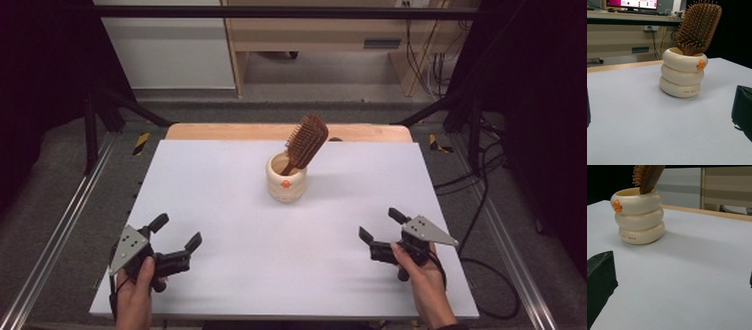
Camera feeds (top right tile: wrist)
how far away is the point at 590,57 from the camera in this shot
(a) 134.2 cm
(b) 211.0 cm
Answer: (a) 134.2 cm
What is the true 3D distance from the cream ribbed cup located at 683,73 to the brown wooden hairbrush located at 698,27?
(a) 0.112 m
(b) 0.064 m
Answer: (a) 0.112 m
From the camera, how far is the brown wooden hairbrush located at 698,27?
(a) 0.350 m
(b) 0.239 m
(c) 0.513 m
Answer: (a) 0.350 m
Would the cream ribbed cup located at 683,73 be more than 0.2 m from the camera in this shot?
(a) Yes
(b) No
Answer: (a) Yes
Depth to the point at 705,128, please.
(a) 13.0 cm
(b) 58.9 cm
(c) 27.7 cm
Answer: (c) 27.7 cm
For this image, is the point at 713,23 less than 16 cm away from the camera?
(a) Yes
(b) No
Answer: (b) No
